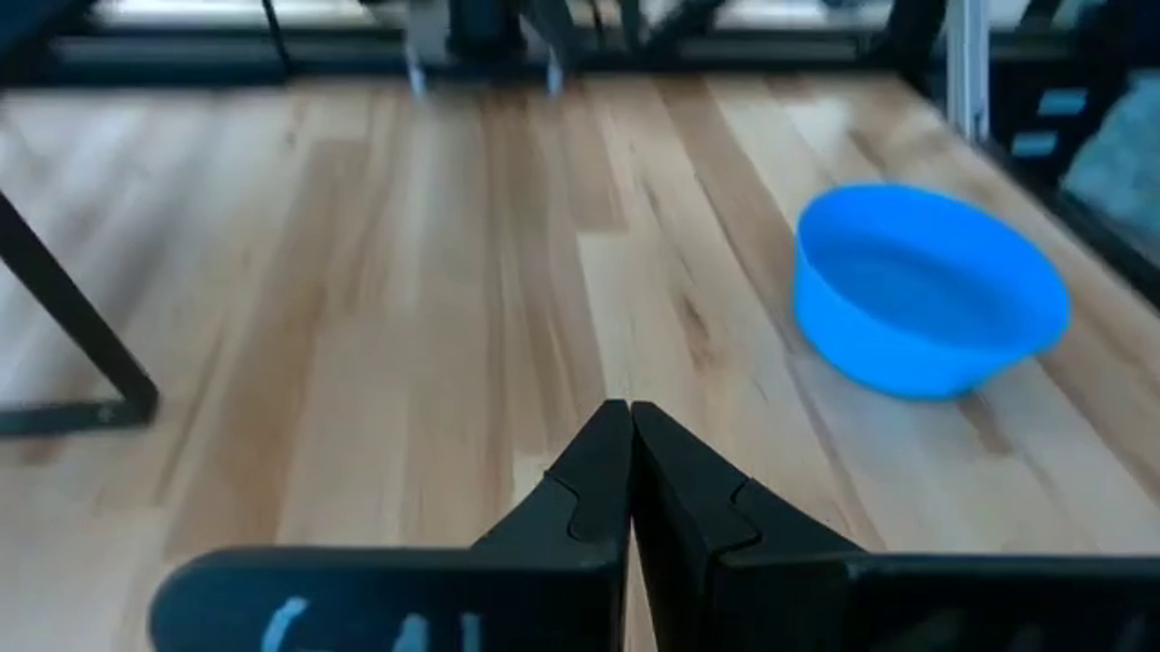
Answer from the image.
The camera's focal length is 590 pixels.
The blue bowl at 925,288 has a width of 11.6 centimetres.
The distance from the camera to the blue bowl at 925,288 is 31.3 centimetres.
